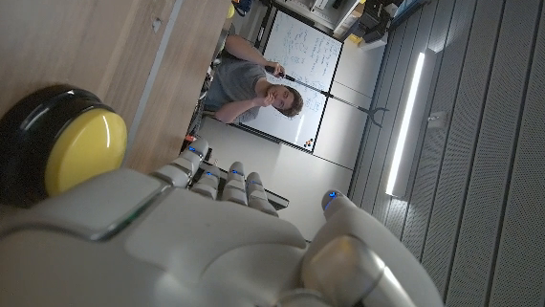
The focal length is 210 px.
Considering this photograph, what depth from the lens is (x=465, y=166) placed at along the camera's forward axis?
1.339m

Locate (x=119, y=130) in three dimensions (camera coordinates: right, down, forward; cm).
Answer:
(-12.6, -1.8, 17.9)

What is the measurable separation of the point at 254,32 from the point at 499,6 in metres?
1.885

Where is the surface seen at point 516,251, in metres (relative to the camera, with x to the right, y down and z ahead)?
(1.203, 0.443, 1.010)

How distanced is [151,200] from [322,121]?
241.3 cm

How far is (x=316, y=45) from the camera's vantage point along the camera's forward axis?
7.117ft

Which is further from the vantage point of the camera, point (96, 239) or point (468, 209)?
point (468, 209)

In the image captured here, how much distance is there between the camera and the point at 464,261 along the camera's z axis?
1.207 metres

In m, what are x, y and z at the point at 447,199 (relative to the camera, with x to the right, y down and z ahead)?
(1.179, 0.284, 1.388)

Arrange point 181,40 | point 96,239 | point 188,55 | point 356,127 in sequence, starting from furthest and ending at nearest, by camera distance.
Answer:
point 356,127 → point 188,55 → point 181,40 → point 96,239

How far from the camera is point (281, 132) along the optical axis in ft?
6.846

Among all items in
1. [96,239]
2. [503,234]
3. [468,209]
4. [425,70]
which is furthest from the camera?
[425,70]

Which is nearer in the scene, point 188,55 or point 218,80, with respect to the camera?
point 188,55

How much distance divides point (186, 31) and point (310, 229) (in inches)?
93.56

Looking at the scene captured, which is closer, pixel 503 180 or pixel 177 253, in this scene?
pixel 177 253

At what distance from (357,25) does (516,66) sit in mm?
1329

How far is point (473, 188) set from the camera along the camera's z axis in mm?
1256

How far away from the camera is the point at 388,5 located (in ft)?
7.034

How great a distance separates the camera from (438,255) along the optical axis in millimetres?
1354

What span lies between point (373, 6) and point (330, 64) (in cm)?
64.6

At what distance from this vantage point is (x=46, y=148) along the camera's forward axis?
5.24 inches

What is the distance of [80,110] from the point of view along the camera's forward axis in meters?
0.149

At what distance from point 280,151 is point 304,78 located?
74.2 centimetres
